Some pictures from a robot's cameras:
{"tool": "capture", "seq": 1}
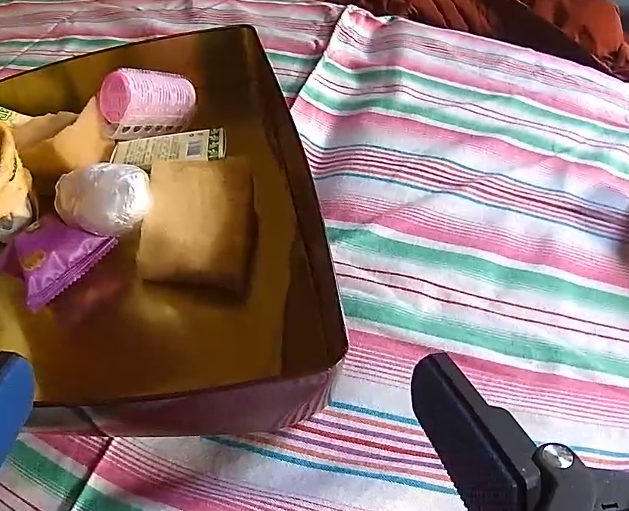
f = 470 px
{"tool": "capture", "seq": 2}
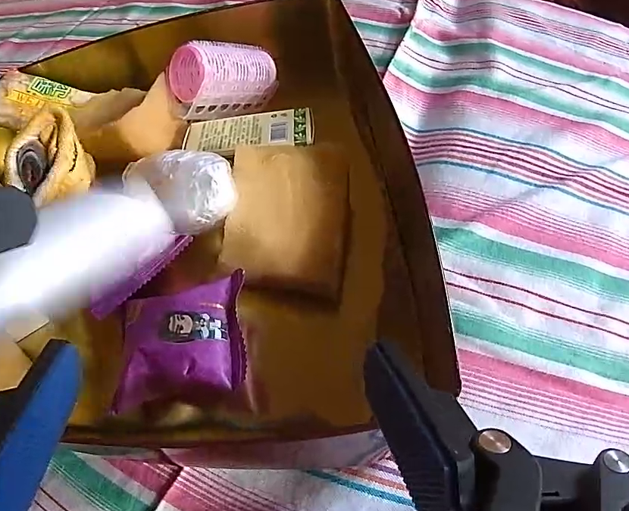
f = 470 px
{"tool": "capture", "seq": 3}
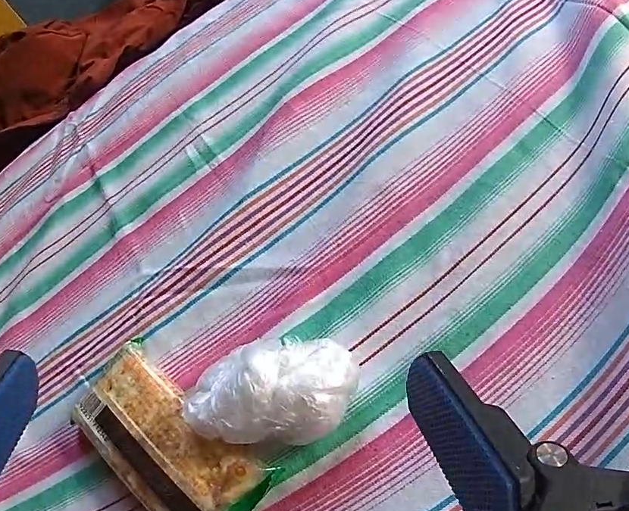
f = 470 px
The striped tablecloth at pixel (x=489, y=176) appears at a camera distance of 214 millimetres.
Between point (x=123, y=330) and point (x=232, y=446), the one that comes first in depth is point (x=232, y=446).
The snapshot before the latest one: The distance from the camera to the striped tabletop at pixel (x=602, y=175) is 247 millimetres.
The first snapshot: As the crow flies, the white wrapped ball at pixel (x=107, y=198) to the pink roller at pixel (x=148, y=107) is 86 millimetres.
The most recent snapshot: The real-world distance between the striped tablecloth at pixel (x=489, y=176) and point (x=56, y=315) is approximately 259 millimetres.
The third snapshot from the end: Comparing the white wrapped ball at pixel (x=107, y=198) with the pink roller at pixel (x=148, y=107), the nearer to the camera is the white wrapped ball.
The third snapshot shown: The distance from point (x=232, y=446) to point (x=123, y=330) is 100 millimetres.
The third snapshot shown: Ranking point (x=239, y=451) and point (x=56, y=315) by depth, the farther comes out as point (x=56, y=315).
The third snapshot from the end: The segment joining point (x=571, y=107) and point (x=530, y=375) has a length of 269 millimetres.
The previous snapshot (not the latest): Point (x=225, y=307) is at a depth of 182 millimetres.
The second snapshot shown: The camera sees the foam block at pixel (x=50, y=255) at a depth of 154 millimetres.
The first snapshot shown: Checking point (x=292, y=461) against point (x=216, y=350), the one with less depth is point (x=292, y=461).
